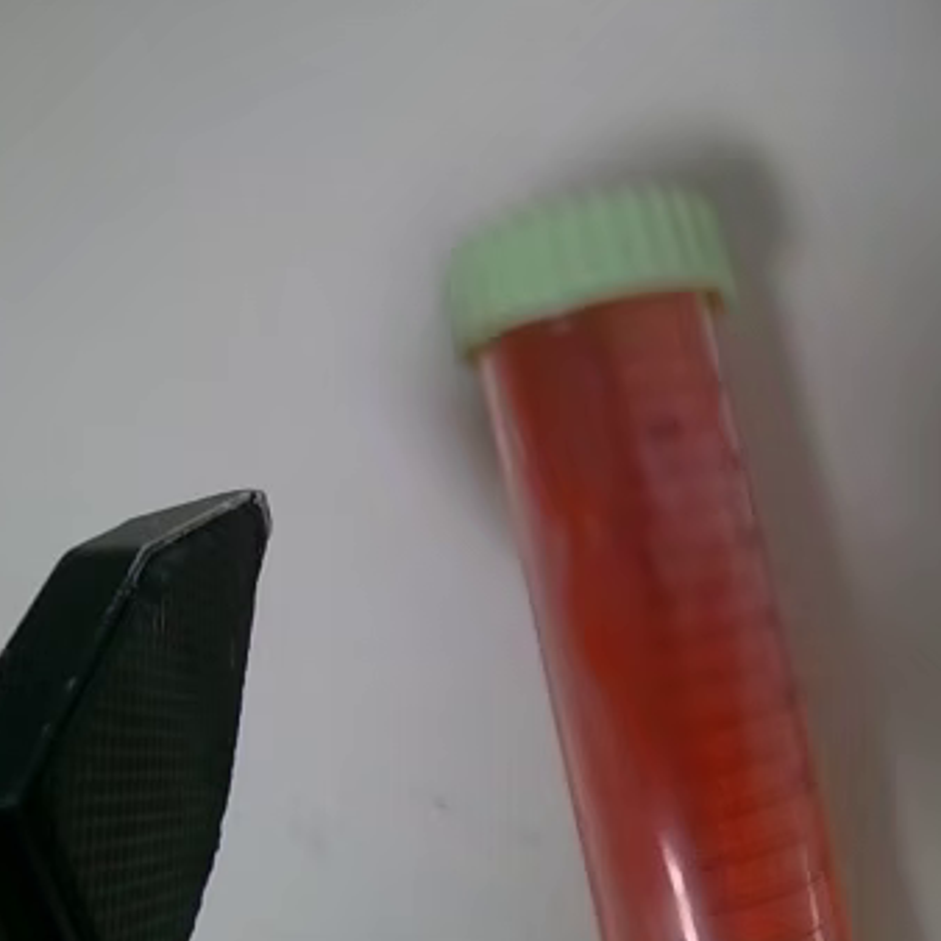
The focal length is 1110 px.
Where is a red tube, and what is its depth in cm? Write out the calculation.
Pixel: (663, 613)
Edges: (533, 613), (768, 567)
Span in pixels = √((768 − 533)² + (613 − 567)²) = 239 px
Physical span ≈ 2.6 cm
Distance from the camera = focal length × physical span / span in pixels = 1110 × 2.6 / 239 = 12.1 cm
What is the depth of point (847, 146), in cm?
13.7
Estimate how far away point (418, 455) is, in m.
0.14
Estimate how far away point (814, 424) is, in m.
0.13
